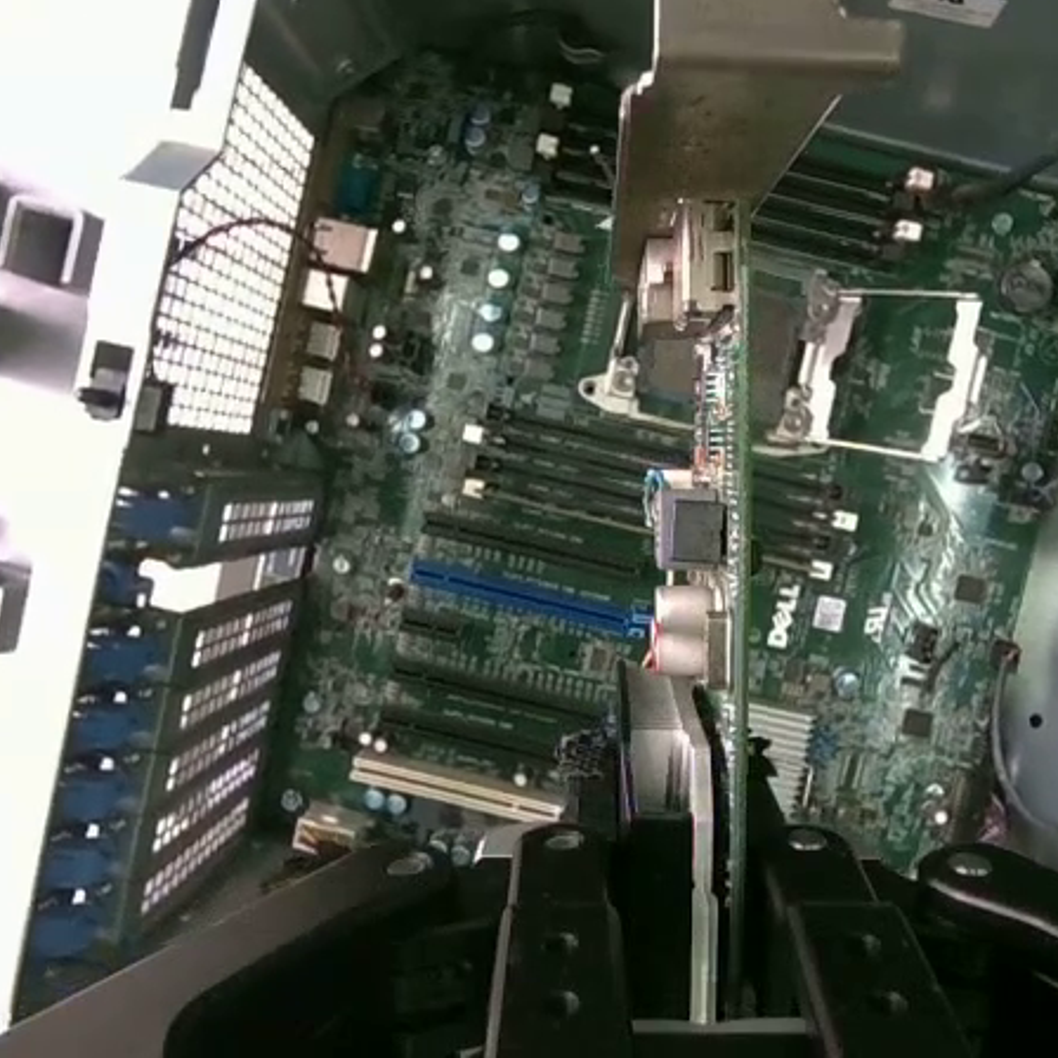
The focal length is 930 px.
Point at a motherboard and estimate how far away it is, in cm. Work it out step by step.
Pixel: (492, 409)
Endpoints: (278, 427), (1023, 578)
Span in the image = √((1023 - 278)² + (578 - 427)²) = 760 px
Physical span ≈ 30.3 cm
Distance = focal length × physical span / span in the image = 930 × 30.3 / 760 = 37.1 cm
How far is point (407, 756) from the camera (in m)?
0.379
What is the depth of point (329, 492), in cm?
38.0
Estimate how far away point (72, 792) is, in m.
0.258
